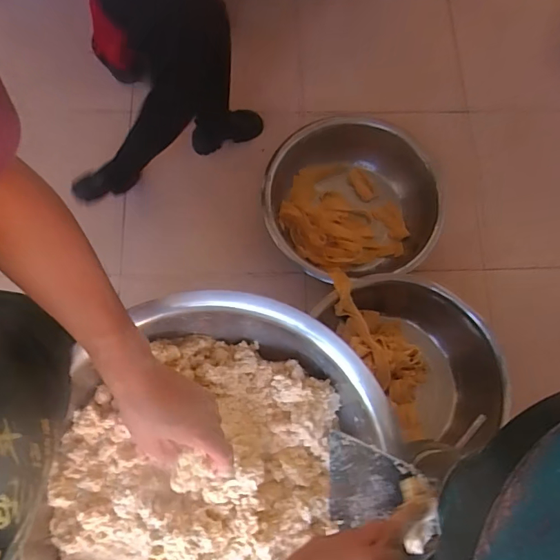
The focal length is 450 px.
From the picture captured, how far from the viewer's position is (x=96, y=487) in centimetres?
54.8

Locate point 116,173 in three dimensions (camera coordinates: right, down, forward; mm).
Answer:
(-484, -315, 1321)

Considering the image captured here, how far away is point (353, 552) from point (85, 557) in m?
0.35

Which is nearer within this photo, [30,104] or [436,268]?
[436,268]

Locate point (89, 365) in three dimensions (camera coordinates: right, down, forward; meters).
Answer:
(-0.246, 0.111, 0.576)

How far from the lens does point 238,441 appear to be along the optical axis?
56.6cm

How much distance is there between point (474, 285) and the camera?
1537 mm

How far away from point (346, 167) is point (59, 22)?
113.4 cm

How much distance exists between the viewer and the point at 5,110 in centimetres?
30.8

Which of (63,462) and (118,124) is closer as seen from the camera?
(63,462)

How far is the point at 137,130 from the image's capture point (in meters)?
1.25

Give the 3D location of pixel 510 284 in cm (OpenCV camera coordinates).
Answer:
(77.1, 1.5, 149.5)

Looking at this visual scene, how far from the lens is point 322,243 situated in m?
1.40

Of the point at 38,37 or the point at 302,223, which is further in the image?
the point at 38,37

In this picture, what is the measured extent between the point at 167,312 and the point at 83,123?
1308 mm

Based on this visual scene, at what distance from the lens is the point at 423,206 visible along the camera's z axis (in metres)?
1.40

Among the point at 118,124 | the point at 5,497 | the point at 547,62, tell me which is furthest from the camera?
the point at 547,62

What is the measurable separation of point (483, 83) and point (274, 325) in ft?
6.24

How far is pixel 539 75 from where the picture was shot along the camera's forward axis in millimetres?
1860

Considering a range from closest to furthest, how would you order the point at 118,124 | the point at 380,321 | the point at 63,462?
the point at 63,462 → the point at 380,321 → the point at 118,124

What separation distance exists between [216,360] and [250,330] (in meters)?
0.07

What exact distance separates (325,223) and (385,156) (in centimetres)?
28.2

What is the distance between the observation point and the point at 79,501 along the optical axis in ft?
1.79
